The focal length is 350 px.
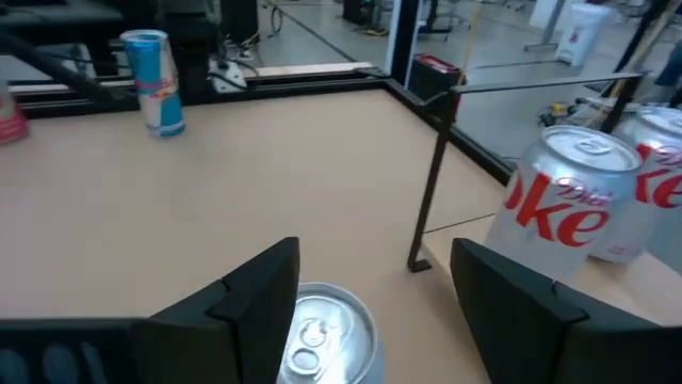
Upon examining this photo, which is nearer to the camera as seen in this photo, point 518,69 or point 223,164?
point 223,164

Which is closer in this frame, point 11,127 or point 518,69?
point 11,127

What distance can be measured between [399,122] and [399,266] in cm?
33.9

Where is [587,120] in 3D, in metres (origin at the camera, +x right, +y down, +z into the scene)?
(1.859, -0.578, 2.638)

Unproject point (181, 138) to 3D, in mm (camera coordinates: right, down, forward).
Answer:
(-245, -84, 510)

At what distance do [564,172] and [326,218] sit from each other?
244 millimetres

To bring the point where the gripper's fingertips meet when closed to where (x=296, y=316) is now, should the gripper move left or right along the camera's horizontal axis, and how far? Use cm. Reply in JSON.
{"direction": "left", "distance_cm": 3.2}

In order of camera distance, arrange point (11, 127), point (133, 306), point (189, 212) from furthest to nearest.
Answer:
point (11, 127), point (189, 212), point (133, 306)

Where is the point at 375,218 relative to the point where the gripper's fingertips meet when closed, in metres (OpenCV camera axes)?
(0.022, 0.008, 0.285)

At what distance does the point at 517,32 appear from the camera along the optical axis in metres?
4.698

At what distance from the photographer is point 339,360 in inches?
5.43

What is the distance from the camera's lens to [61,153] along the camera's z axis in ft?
1.489

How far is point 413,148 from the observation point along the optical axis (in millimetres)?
533

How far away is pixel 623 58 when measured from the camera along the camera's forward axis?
112.15 inches

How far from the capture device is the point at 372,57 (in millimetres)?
3506

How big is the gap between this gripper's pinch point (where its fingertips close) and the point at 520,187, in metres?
0.156

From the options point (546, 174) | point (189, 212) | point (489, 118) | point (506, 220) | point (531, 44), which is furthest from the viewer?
point (531, 44)

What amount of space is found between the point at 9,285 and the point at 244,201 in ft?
0.697

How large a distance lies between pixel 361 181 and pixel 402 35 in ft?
6.644

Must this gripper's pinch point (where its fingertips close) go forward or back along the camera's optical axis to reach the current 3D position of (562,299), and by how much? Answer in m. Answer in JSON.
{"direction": "back", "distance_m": 0.042}

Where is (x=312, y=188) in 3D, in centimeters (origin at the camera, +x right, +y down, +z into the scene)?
(-4.2, -0.8, 43.2)

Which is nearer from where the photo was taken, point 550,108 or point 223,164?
point 223,164

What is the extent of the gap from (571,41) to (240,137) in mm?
4660

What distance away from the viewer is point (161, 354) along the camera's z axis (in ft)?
0.129

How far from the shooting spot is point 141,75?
1.466 ft

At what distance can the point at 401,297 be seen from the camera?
307 millimetres

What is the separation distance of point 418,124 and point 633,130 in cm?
37.4
